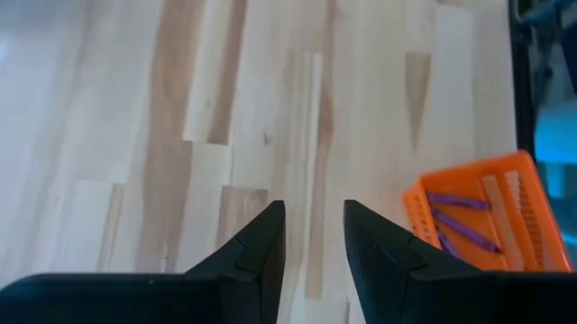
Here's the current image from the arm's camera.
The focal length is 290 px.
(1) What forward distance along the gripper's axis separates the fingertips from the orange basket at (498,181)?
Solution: Approximately 16.8 centimetres.
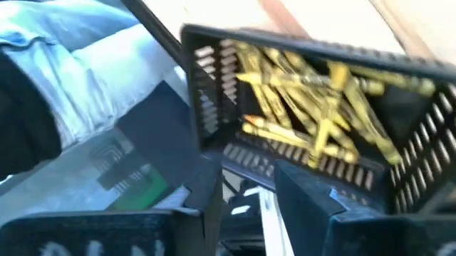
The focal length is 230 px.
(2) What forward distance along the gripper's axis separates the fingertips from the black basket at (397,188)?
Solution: Approximately 3.5 centimetres.
